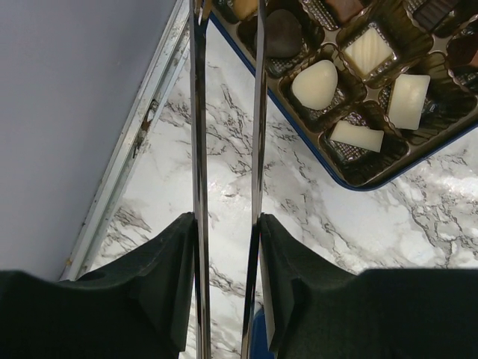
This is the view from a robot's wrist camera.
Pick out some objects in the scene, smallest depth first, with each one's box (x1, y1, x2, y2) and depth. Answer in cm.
- dark brown chocolate: [266, 9, 302, 58]; 18.7 cm
- brown plastic chocolate tray: [214, 0, 478, 189]; 18.8 cm
- white chocolate: [344, 27, 393, 76]; 19.8 cm
- white chocolate: [388, 74, 430, 130]; 19.9 cm
- white chocolate: [291, 60, 338, 110]; 20.4 cm
- white chocolate: [330, 120, 384, 153]; 20.8 cm

